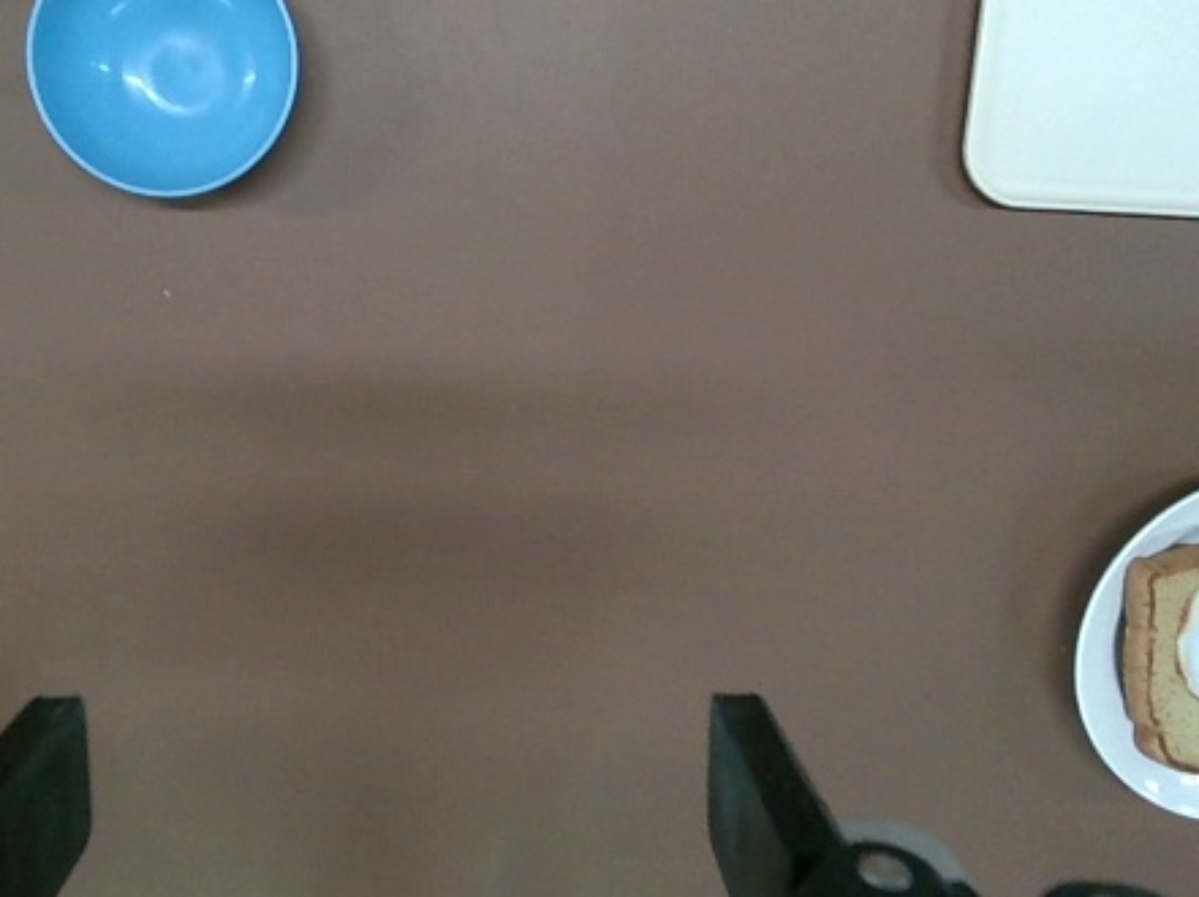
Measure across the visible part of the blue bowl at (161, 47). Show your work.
Real size: about 13.4 cm
Edge pixels: (28, 59), (297, 59)
Size in pixels = 297 - 28 = 269 px
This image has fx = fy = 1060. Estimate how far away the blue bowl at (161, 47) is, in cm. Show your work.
Depth = focal length * real size / size in pixels = 1060 * 13.4 / 269 = 52.8 cm
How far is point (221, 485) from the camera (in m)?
0.609
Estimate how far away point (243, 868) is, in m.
0.648
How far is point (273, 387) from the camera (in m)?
0.601
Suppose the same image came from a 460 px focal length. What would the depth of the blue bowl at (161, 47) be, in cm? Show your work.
Depth = focal length * real size / size in pixels = 460 * 13.4 / 269 = 22.9 cm
